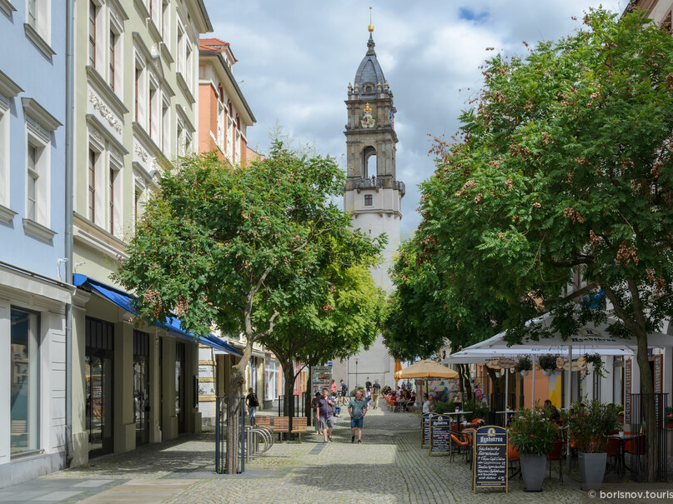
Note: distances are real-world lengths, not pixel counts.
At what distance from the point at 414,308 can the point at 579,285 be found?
285 inches

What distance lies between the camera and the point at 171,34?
29.9 meters

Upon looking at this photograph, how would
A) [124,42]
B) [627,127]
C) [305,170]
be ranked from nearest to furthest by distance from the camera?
[627,127]
[305,170]
[124,42]

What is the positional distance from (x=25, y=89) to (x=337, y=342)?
17.8 meters

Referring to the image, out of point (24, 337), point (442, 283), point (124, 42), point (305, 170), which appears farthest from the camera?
point (442, 283)

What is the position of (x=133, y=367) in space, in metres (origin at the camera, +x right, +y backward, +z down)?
(-5.21, -24.09, 2.97)

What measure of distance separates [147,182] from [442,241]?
1271 centimetres

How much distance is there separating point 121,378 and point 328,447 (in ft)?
21.1

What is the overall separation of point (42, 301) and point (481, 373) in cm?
4989

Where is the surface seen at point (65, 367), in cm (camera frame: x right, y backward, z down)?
(-531, -1844, 227)

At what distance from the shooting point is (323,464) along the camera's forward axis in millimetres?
20393

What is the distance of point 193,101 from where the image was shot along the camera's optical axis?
33280 mm

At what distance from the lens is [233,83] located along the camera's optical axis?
43309 millimetres

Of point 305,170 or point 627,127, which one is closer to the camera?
point 627,127

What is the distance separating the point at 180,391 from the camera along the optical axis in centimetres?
3148

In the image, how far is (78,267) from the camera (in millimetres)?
19469

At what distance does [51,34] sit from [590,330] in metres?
11.5

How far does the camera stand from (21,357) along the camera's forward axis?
16470 mm

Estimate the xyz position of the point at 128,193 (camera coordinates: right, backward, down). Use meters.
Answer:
(-5.27, -23.84, -1.48)

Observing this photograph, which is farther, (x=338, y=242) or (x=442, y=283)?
(x=442, y=283)

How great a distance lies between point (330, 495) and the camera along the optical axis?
1449 centimetres

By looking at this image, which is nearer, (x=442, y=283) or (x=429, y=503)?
(x=429, y=503)

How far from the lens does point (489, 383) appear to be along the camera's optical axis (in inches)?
2260
